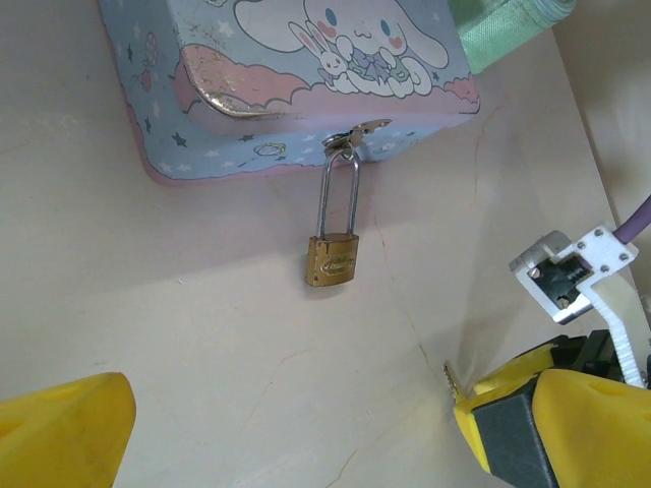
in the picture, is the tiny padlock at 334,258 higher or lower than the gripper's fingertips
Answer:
higher
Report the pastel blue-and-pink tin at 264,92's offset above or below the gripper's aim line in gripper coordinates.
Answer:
up by 0.059 meters
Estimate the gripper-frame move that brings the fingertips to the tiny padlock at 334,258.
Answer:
right by 0.002 meters, down by 0.027 meters and forward by 0.118 meters
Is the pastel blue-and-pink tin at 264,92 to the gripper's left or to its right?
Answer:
left
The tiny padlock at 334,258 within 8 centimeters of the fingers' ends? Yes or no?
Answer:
no
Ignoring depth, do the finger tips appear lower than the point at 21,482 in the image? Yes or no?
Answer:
no
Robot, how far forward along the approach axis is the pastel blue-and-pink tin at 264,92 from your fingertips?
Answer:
0.079 meters
